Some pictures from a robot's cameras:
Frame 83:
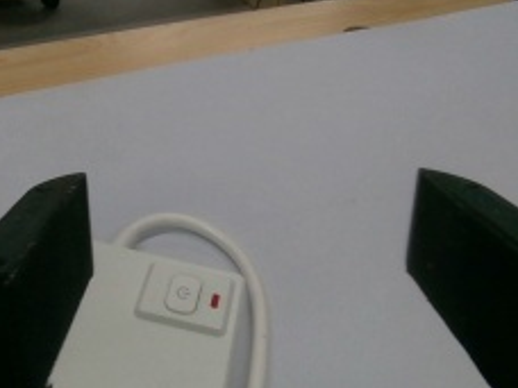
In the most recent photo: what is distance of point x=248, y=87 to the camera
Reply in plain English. Close to 0.369 m.
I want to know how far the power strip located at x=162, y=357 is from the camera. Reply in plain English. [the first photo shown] The power strip located at x=162, y=357 sits about 0.191 m away.
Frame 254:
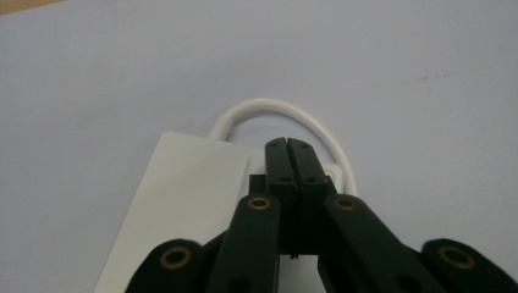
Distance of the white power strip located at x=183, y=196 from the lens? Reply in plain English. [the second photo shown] 0.110 m or so.
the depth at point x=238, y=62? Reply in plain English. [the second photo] I'd estimate 0.176 m.
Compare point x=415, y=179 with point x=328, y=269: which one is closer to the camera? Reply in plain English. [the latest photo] It looks like point x=328, y=269 is nearer.
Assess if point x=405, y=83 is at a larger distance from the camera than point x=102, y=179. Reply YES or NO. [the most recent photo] YES
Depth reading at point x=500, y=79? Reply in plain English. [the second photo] That's 0.175 m.
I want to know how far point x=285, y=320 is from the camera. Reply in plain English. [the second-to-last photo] About 0.240 m.
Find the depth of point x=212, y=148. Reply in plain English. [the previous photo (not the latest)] Maybe 0.317 m.
